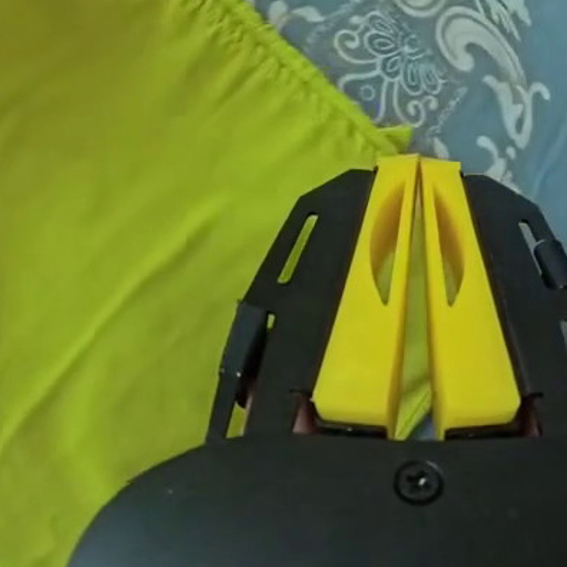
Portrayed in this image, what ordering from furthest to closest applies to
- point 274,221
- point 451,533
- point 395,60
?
point 395,60 → point 274,221 → point 451,533

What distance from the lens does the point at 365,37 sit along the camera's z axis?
0.262m

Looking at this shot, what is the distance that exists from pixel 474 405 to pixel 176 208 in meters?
0.203

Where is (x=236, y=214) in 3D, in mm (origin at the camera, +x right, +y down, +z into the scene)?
(-26, -37, 225)

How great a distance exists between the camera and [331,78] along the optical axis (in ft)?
0.853

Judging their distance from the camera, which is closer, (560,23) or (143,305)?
(143,305)

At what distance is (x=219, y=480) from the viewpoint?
0.058 metres

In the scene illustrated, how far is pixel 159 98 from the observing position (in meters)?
0.238

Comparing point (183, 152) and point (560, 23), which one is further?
point (560, 23)

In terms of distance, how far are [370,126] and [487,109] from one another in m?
0.138

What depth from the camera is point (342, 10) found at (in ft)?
0.844

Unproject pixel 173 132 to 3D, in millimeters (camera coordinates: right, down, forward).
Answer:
(-71, -87, 239)

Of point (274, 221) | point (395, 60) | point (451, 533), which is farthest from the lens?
point (395, 60)

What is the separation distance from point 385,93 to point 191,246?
0.176 meters

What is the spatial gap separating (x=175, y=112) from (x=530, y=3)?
1.168ft

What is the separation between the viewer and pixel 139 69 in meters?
0.235

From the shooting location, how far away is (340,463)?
0.056m

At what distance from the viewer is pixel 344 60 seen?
26.1 cm

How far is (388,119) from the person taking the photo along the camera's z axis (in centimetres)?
26.9

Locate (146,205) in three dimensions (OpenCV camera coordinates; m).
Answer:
(-0.081, -0.041, 0.233)

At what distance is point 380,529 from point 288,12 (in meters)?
0.304

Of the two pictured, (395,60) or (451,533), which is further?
(395,60)

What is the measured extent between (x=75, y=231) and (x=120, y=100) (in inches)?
3.28
